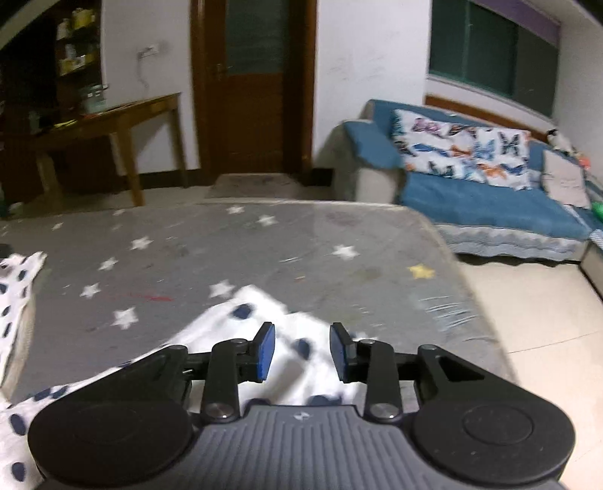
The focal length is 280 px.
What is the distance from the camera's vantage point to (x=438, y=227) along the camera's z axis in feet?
3.883

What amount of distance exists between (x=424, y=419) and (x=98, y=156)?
8.981 feet

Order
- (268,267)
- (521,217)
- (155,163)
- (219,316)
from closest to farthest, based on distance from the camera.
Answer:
1. (219,316)
2. (268,267)
3. (521,217)
4. (155,163)

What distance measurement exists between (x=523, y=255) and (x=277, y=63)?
210.7 centimetres

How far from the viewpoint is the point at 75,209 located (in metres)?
1.878

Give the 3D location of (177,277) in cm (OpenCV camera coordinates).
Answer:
(-11.8, 1.4, 24.9)

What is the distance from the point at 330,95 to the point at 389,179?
3.142 ft

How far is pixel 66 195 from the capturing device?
2082 mm

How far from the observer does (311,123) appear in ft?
5.729

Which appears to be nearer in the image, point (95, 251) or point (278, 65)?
point (95, 251)

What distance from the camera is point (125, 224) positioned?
1.078 feet

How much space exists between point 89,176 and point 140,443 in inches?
113.03

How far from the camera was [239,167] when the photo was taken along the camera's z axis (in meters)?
2.178

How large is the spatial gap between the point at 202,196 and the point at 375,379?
2.045 m

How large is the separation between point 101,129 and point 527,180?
2.757 metres

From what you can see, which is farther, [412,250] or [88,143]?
[88,143]

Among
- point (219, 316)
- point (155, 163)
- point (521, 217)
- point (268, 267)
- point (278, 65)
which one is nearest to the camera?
point (219, 316)

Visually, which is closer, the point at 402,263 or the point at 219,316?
the point at 219,316

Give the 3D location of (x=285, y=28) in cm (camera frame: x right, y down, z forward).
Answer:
(-11.4, -171.6, 151.1)

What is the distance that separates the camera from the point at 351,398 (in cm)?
16.1

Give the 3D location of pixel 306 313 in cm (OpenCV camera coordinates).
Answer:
(0.4, 4.0, 22.0)

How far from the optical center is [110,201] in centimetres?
194.7

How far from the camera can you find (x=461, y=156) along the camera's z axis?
1.479 metres
